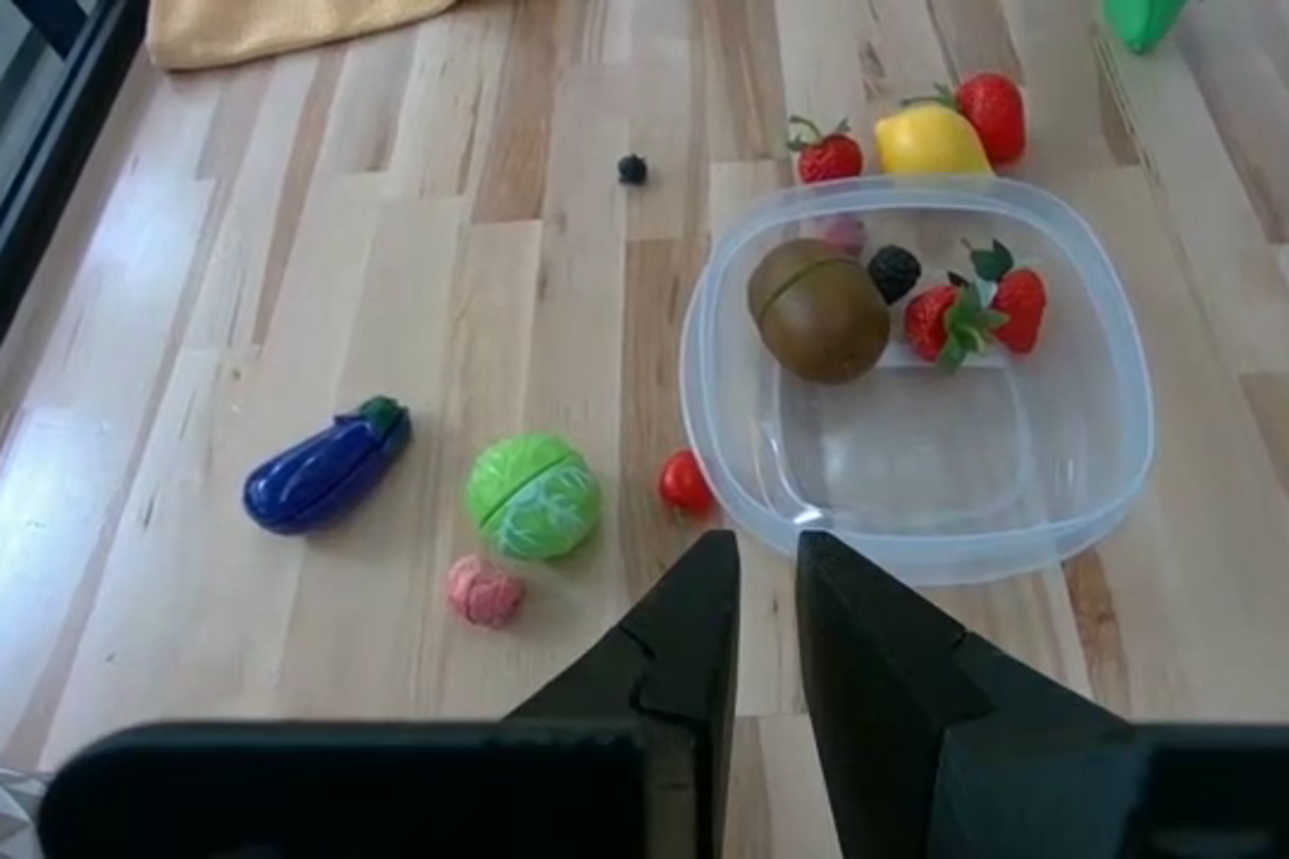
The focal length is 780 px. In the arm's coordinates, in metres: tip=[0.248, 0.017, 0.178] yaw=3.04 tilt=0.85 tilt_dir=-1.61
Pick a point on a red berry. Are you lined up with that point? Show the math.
Red berry: pixel (987, 96)
Where the gripper would land if lowered vertically: (784, 744)
Gap right in the image ≈ 0.115 m
Gap up in the image ≈ 0.291 m
Image right, in the arm's axes = (cos(yaw), sin(yaw)) = (cos(3.04), sin(3.04)) = (-0.995, 0.101)
Image up, in the arm's axes = (-sin(yaw), cos(yaw)) = (-0.101, -0.995)
Move = gap right * image right + gap up * image up = 0.115 * (-0.995, 0.101) + 0.291 * (-0.101, -0.995) = (-0.144, -0.278) m
Goal = tip + move = (0.248, 0.017) + (-0.144, -0.278) = (0.104, -0.261) m
Distance to move = sqrt((-0.144)^2 + (-0.278)^2) = 0.313 m
Lined up (within 0.02 m)? 0.313 >= 0.02, so no
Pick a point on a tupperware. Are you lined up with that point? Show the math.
Tupperware: pixel (972, 468)
Where the gripper would land if lowered vertically: (784, 744)
Gap right in the image ≈ 0.083 m
Gap up in the image ≈ 0.105 m
Image right, in the arm's axes = (cos(yaw), sin(yaw)) = (cos(3.04), sin(3.04)) = (-0.995, 0.101)
Image up, in the arm's axes = (-sin(yaw), cos(yaw)) = (-0.101, -0.995)
Move = gap right * image right + gap up * image up = 0.083 * (-0.995, 0.101) + 0.105 * (-0.101, -0.995) = (-0.093, -0.096) m
Goal = tip + move = (0.248, 0.017) + (-0.093, -0.096) = (0.155, -0.079) m
Distance to move = sqrt((-0.093)^2 + (-0.096)^2) = 0.134 m
Lined up (within 0.02 m)? 0.134 >= 0.02, so no
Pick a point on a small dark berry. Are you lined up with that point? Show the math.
Small dark berry: pixel (891, 266)
Where the gripper would land if lowered vertically: (784, 744)
Gap right in the image ≈ 0.058 m
Gap up in the image ≈ 0.196 m
Image right, in the arm's axes = (cos(yaw), sin(yaw)) = (cos(3.04), sin(3.04)) = (-0.995, 0.101)
Image up, in the arm's axes = (-sin(yaw), cos(yaw)) = (-0.101, -0.995)
Move = gap right * image right + gap up * image up = 0.058 * (-0.995, 0.101) + 0.196 * (-0.101, -0.995) = (-0.078, -0.189) m
Goal = tip + move = (0.248, 0.017) + (-0.078, -0.189) = (0.170, -0.172) m
Distance to move = sqrt((-0.078)^2 + (-0.189)^2) = 0.204 m
Lined up (within 0.02 m)? 0.204 >= 0.02, so no
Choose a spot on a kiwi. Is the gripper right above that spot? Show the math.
Kiwi: pixel (812, 297)
Where the gripper would land if lowered vertically: (784, 744)
Gap right in the image ≈ 0.021 m
Gap up in the image ≈ 0.168 m
Image right, in the arm's axes = (cos(yaw), sin(yaw)) = (cos(3.04), sin(3.04)) = (-0.995, 0.101)
Image up, in the arm's axes = (-sin(yaw), cos(yaw)) = (-0.101, -0.995)
Move = gap right * image right + gap up * image up = 0.021 * (-0.995, 0.101) + 0.168 * (-0.101, -0.995) = (-0.038, -0.165) m
Goal = tip + move = (0.248, 0.017) + (-0.038, -0.165) = (0.210, -0.148) m
Distance to move = sqrt((-0.038)^2 + (-0.165)^2) = 0.169 m
Lined up (within 0.02 m)? 0.169 >= 0.02, so no
